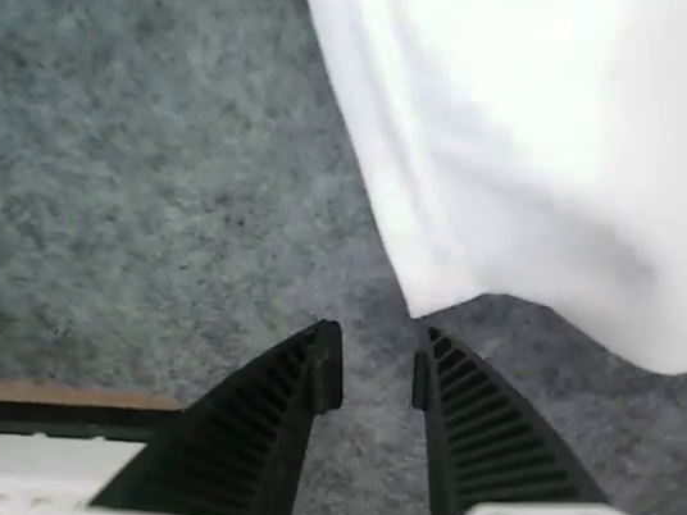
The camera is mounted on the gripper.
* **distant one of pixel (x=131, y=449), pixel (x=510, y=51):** pixel (x=131, y=449)
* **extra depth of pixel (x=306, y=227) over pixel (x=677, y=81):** 2.2 cm
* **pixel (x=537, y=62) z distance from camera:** 10.4 cm
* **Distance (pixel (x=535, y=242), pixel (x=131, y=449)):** 11.3 cm
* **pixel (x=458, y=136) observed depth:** 11.1 cm
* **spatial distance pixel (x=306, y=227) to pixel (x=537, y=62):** 5.7 cm
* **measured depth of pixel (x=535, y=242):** 12.0 cm
